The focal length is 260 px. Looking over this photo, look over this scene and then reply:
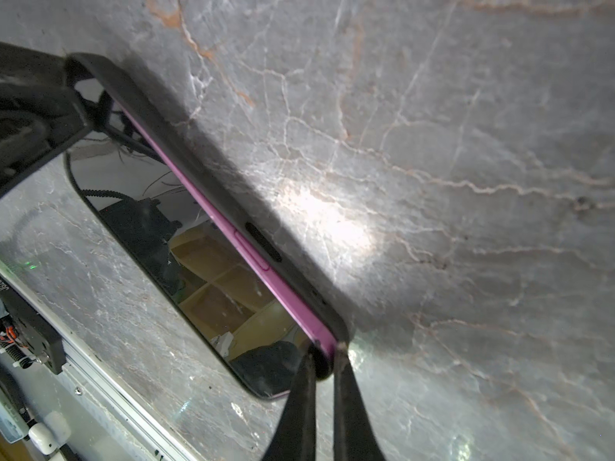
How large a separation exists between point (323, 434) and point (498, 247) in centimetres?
12.6

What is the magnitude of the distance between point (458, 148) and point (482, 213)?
1.7 cm

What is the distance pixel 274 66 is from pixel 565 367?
0.117m

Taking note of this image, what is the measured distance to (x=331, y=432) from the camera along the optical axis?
0.444 feet

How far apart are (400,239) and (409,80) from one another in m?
0.041

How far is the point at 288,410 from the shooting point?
7.0 centimetres

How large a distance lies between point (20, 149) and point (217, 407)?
16.9 centimetres

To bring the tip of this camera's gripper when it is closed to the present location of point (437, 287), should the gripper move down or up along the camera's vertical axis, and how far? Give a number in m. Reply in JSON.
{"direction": "up", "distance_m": 0.031}

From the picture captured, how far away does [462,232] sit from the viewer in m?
0.070

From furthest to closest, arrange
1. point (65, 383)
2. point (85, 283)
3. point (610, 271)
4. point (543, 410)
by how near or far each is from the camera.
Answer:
point (65, 383), point (85, 283), point (543, 410), point (610, 271)

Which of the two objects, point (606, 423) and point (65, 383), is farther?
point (65, 383)

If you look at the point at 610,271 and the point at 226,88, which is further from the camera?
the point at 226,88

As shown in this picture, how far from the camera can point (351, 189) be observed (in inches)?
3.16

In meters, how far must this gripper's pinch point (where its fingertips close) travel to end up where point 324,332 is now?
0.014

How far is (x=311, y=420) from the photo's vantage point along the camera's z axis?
0.068 meters

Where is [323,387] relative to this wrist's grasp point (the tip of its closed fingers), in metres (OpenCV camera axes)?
(0.003, 0.021, 0.028)

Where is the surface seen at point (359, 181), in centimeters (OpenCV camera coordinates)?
(1.6, -1.4, 7.8)

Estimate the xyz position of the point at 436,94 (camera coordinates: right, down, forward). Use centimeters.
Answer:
(3.2, -3.1, 6.0)

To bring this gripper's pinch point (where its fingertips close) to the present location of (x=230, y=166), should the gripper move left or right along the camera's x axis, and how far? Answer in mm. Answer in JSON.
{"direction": "left", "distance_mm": 34}

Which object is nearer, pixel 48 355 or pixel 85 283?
pixel 85 283

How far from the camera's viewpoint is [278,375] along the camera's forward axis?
12.2 cm

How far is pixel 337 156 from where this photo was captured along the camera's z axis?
0.078 m

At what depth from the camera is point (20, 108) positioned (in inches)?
3.71

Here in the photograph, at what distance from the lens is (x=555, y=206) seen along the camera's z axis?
5.8 centimetres

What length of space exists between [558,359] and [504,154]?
0.058m

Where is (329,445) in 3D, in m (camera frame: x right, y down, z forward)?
(0.012, 0.106, 0.140)

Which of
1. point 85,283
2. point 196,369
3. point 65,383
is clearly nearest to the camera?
point 196,369
